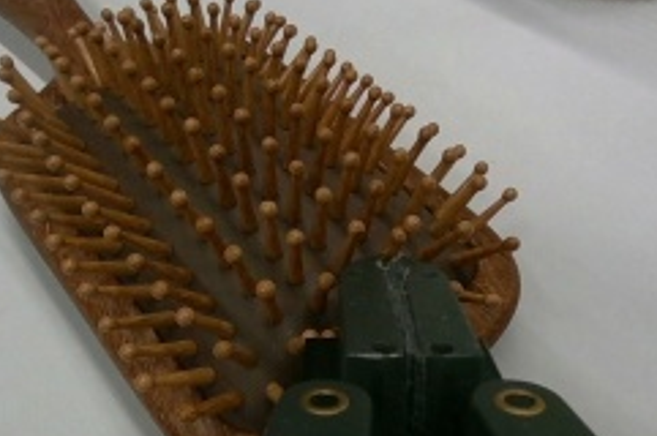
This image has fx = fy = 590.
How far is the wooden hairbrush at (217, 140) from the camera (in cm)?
13.6
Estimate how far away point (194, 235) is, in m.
0.122
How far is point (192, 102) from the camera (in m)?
0.151
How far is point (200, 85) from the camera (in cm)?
15.0
